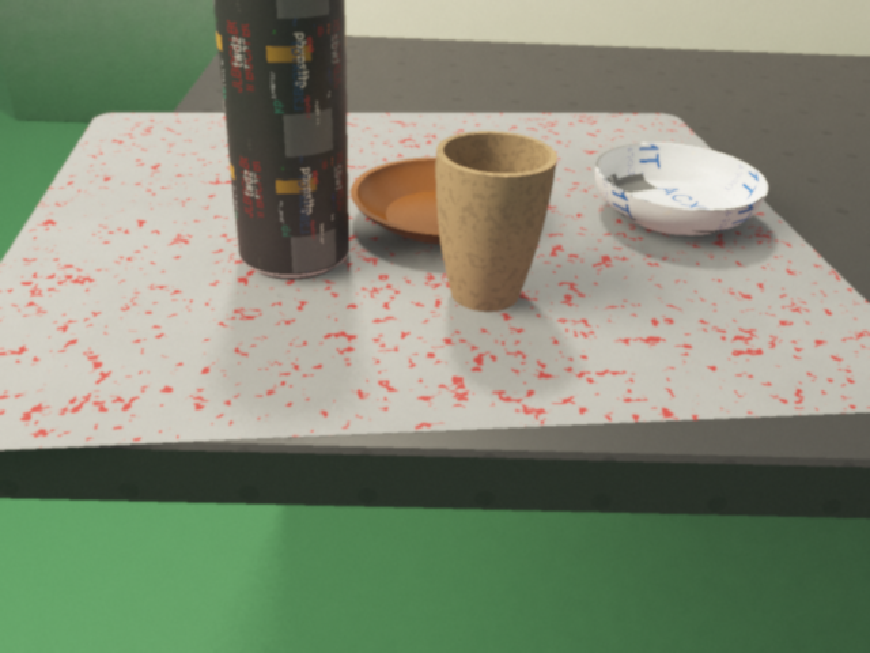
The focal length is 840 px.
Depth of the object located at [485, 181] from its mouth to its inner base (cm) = 6.2
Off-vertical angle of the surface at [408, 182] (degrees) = 55
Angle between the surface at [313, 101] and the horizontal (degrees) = 90
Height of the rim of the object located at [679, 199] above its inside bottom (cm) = 1.8
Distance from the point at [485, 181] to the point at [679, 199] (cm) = 18.2
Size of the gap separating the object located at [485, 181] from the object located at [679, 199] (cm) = 7.6
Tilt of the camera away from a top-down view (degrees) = 57
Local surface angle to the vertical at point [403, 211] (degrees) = 90
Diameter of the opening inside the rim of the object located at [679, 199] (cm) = 8.8
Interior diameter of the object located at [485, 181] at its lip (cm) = 4.5
